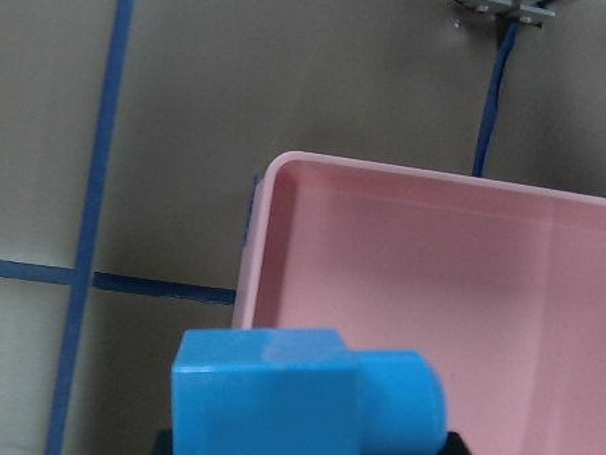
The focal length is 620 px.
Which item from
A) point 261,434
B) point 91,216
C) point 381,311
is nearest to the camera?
point 261,434

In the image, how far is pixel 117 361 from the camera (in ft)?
1.248

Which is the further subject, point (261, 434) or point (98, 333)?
point (98, 333)

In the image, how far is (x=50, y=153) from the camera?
0.368 meters

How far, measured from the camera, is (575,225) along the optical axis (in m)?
0.422

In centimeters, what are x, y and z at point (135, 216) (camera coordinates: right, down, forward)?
(-10.4, -0.7, 38.0)

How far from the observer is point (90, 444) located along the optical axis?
1.242 ft

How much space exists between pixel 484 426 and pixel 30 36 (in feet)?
1.269

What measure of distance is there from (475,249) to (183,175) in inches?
7.87

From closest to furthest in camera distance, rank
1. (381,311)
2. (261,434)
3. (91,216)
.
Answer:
(261,434)
(91,216)
(381,311)

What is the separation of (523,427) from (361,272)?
16.0 centimetres

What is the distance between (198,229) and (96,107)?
9.7 centimetres

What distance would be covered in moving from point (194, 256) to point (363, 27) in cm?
18.3

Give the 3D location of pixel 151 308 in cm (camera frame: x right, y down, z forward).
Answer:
(-9.5, 5.1, 38.4)

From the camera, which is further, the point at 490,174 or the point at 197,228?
the point at 490,174

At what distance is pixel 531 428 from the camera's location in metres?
0.439

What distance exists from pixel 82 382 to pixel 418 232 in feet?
0.771

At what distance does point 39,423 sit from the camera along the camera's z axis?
372 mm

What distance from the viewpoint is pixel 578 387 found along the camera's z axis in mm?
445

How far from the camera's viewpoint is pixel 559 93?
1.434 feet

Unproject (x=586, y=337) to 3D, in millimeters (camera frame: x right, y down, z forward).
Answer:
(198, 77, 446)

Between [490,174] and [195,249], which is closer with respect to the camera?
[195,249]

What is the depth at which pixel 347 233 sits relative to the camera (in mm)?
405
